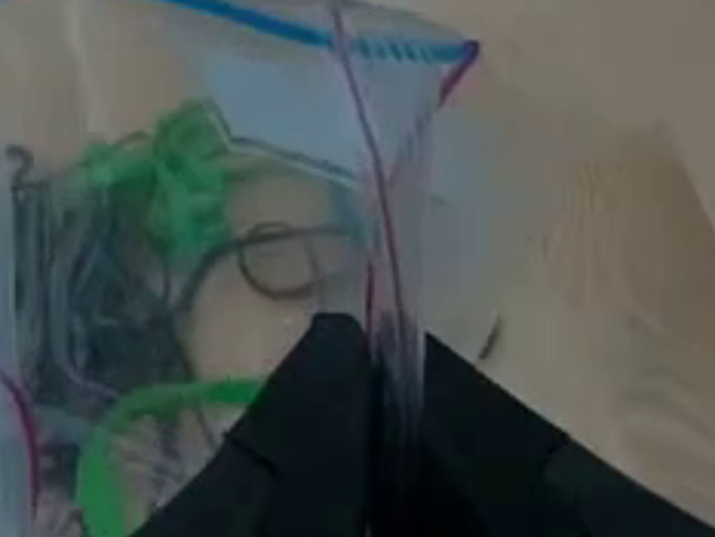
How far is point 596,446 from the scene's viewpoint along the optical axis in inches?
10.38

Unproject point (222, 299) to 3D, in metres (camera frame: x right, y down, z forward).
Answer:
(-0.041, 0.009, 0.300)

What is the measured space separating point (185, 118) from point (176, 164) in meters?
0.017

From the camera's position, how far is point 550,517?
6.6cm

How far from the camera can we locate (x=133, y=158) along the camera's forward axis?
0.321m

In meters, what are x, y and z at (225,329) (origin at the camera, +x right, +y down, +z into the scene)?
(-0.040, 0.018, 0.297)

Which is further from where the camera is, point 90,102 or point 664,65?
point 90,102

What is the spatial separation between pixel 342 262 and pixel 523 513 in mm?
227

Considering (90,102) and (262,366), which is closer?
(262,366)

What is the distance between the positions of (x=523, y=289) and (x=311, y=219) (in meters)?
0.065

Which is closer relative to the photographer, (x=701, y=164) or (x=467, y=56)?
(x=701, y=164)

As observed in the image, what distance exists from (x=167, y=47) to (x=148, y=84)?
0.016 metres

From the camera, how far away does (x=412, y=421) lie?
8.4cm

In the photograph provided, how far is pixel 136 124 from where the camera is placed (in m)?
0.326

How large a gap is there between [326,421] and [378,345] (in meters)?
0.019

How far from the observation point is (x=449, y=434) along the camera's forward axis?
78mm

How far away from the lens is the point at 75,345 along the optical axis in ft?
0.989

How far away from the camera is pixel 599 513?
0.218ft

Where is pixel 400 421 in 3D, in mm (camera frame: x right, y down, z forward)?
(3, 13, 86)

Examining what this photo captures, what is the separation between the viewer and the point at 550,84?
1.000ft

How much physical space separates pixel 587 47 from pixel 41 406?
0.199 metres
